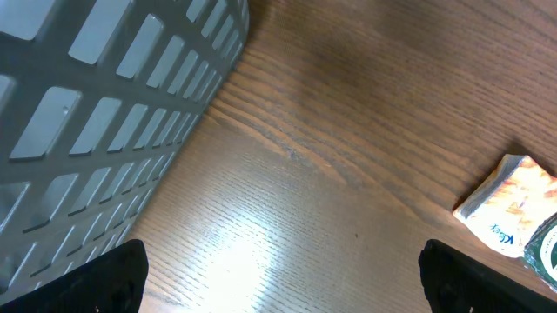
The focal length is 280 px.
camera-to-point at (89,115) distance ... 4.6 in
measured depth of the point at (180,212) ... 11.3 in
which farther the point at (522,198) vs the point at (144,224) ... the point at (144,224)
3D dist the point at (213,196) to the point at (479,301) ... 9.7 in
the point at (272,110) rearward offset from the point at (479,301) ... 8.3 in
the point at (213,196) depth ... 11.1 in
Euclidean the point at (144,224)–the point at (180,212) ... 1.6 in
